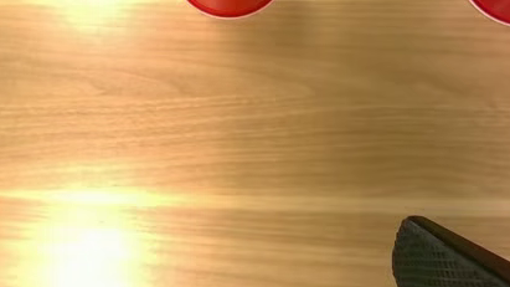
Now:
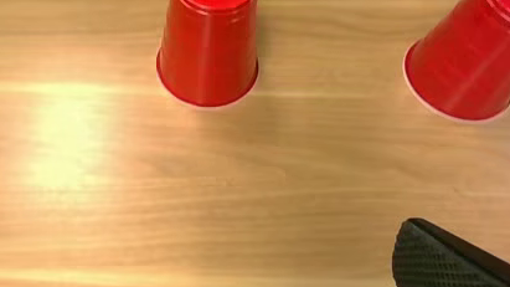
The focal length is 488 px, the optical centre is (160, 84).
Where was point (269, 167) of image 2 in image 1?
[294, 83]
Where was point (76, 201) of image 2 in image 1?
[95, 123]
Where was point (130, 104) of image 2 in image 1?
[146, 15]
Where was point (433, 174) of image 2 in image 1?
[470, 88]
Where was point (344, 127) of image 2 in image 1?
[378, 36]
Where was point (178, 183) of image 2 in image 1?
[197, 102]
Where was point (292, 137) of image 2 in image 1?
[320, 49]
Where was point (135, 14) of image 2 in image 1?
out of view
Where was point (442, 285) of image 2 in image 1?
on the gripper
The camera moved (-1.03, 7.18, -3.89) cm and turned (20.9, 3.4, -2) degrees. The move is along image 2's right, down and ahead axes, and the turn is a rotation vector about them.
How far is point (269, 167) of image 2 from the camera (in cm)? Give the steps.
In image 1: (294, 83)
Lens distortion: small
With the camera's turn undone = (294, 83) rotated by (-20.9, -3.4, 2) degrees = (268, 272)
Shift in y = 272 - 167 = 105 px
Pixels from centre = 272 - 84 = 188 px
Depth = (focal length * move down - pixels from centre * move ahead) / shift = (488 * 7.18 - 188 * (-3.89)) / 105 = (3503.84 - (-731.32)) / 105 = 4235.16 / 105 = 40.3 cm
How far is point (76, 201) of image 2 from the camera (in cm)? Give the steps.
In image 1: (95, 123)
Lens distortion: small
With the camera's turn undone = (95, 123) rotated by (-20.9, -3.4, 2) degrees = (52, 315)
Shift in y = 315 - 201 = 114 px
Pixels from centre = 315 - 84 = 231 px
Depth = (focal length * move down - pixels from centre * move ahead) / shift = (488 * 7.18 - 231 * (-3.89)) / 114 = (3503.84 - (-898.59)) / 114 = 4402.43 / 114 = 38.6 cm
